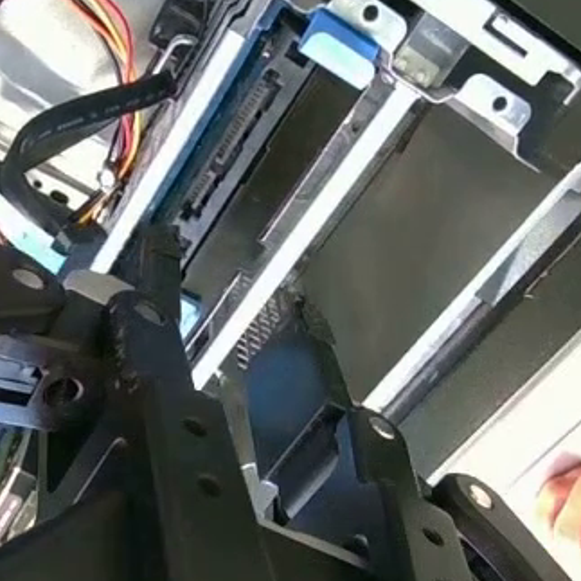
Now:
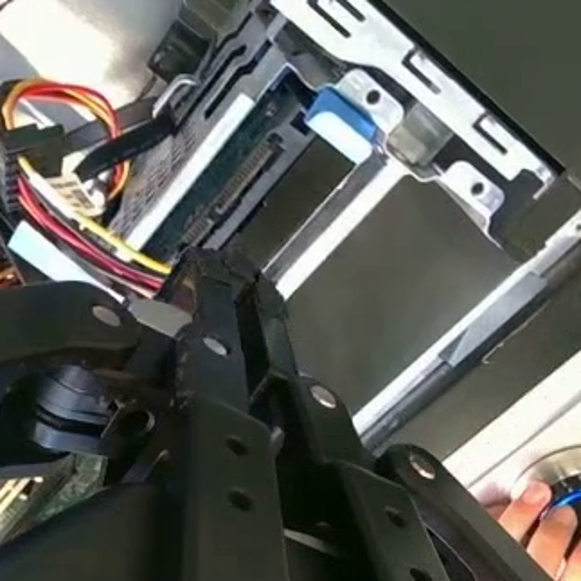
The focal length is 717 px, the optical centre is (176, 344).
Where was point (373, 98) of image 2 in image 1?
[370, 13]
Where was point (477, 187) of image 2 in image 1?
[499, 102]
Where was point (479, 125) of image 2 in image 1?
[491, 25]
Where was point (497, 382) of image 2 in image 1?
[545, 318]
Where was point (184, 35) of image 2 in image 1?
[182, 1]
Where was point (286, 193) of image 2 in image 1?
[290, 134]
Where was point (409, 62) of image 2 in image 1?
out of view
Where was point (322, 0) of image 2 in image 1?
out of view
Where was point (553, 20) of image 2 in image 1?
out of view
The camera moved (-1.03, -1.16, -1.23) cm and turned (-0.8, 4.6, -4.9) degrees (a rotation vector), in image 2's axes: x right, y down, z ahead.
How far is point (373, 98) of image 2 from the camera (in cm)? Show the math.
Same point in image 1: (370, 13)
Lens distortion: small
Without the rotation = (370, 13) rotated by (0.8, -4.6, 4.9) degrees = (338, 23)
Shift in y = 23 - 98 = -75 px
Pixels from centre = 23 - 344 = -321 px
Depth = (focal length * move down - pixels from centre * move ahead) / shift = (717 * (-1.16) - (-321) * (-1.23)) / (-75) = (-831.72 - 394.83) / (-75) = -1226.55 / (-75) = 16.4 cm
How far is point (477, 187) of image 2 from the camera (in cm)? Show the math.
Same point in image 1: (499, 102)
Lens distortion: small
Without the rotation = (499, 102) rotated by (0.8, -4.6, 4.9) degrees = (452, 124)
Shift in y = 124 - 187 = -63 px
Pixels from centre = 124 - 344 = -220 px
Depth = (focal length * move down - pixels from centre * move ahead) / shift = (717 * (-1.16) - (-220) * (-1.23)) / (-63) = (-831.72 - 270.6) / (-63) = -1102.32 / (-63) = 17.5 cm
